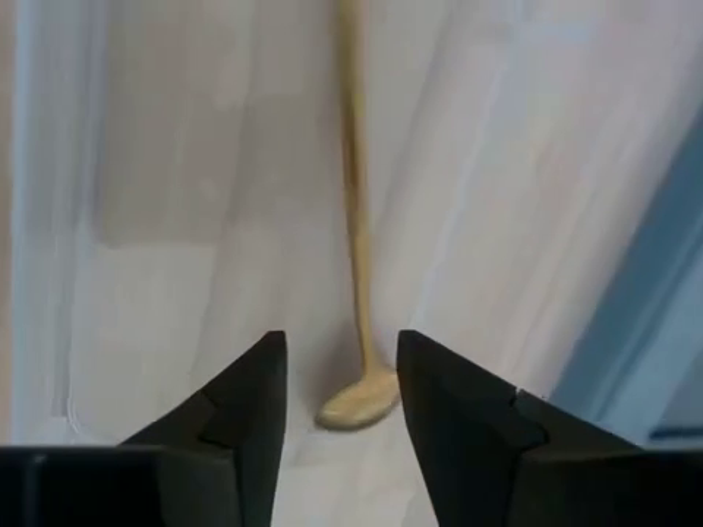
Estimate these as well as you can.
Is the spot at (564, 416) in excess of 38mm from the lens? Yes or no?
Yes.
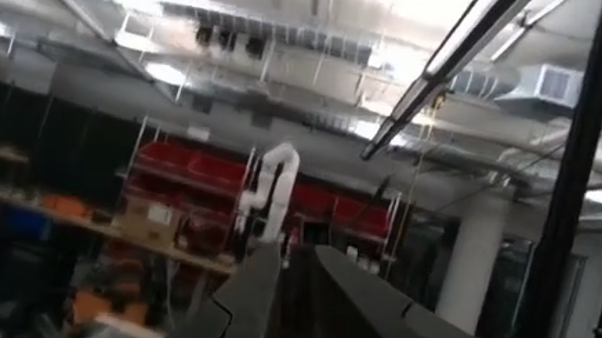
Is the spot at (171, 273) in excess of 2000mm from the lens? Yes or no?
Yes.
